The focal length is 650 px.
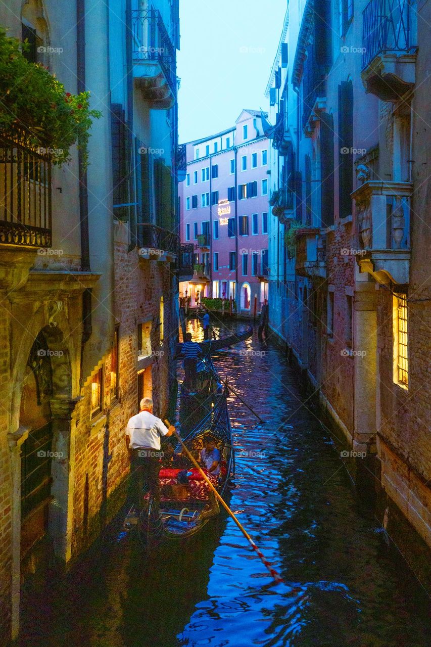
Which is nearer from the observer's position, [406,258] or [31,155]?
[31,155]

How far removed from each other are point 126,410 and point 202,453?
4.29 ft

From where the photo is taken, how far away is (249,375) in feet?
67.0

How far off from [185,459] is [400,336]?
3377mm

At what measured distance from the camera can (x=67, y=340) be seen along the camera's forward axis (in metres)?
6.22

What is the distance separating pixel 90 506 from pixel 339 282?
6.43 m

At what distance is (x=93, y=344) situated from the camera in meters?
6.85

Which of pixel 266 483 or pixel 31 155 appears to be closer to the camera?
pixel 31 155

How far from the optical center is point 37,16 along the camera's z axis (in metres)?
5.45

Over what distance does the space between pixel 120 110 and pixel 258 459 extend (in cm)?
652

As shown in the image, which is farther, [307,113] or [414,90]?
[307,113]

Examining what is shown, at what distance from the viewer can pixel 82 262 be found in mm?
6637

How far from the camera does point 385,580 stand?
6941 mm

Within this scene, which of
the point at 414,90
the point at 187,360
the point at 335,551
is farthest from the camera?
the point at 187,360

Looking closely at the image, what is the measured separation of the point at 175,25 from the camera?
17312 mm

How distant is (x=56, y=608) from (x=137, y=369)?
177 inches

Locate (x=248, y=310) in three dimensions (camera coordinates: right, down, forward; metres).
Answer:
(2.08, -0.84, 40.72)

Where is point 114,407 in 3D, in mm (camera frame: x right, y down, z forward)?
(-1270, 1056, 8227)

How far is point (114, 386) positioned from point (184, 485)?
1.52 meters

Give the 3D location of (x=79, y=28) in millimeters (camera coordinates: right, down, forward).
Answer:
(-1366, -2952, 6523)

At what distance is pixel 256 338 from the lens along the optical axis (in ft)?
105

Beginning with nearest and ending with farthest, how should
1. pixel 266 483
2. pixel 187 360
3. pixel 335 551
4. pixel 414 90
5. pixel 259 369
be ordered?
pixel 414 90 → pixel 335 551 → pixel 266 483 → pixel 187 360 → pixel 259 369

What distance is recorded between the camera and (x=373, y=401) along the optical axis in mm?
9477
